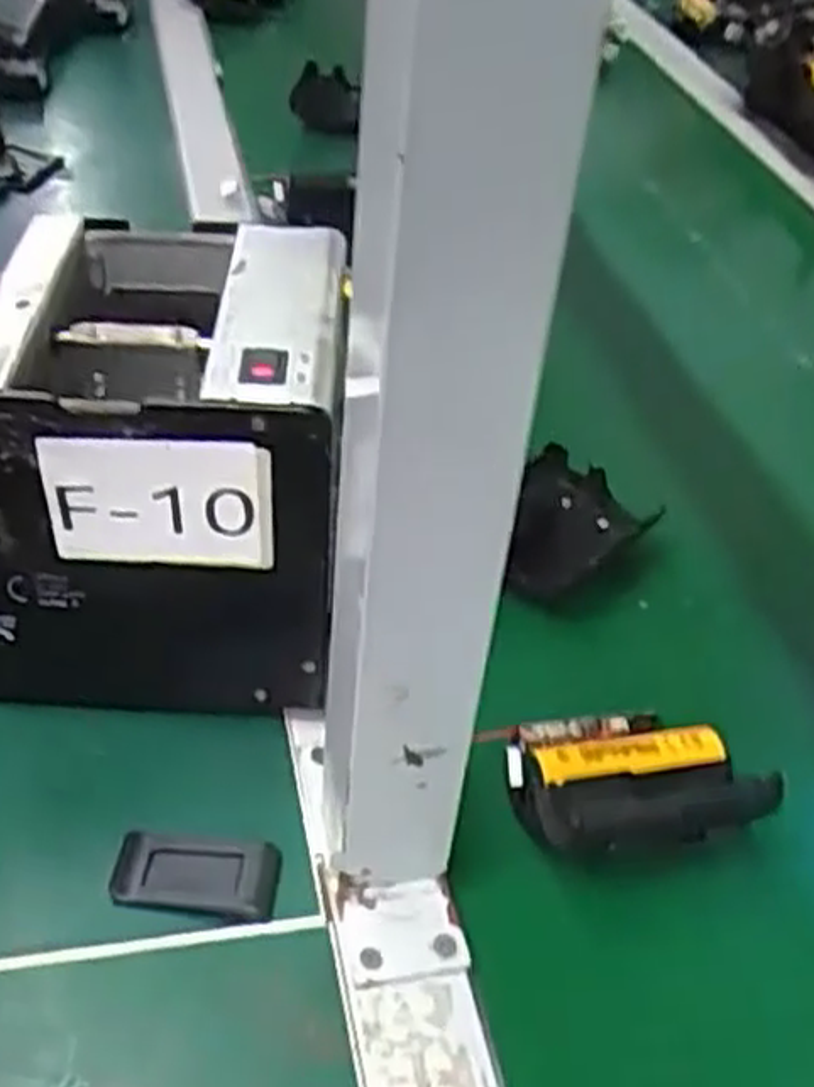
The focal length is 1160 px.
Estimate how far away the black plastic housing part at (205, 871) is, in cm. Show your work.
Edge pixels: (113, 869), (277, 884)
True size ~ 5.8 cm
Apparent size = sqrt((277 - 113)**2 + (884 - 869)**2) = 165 px
Distance = focal length * true size / apparent size = 1160 * 5.8 / 165 = 40.8 cm
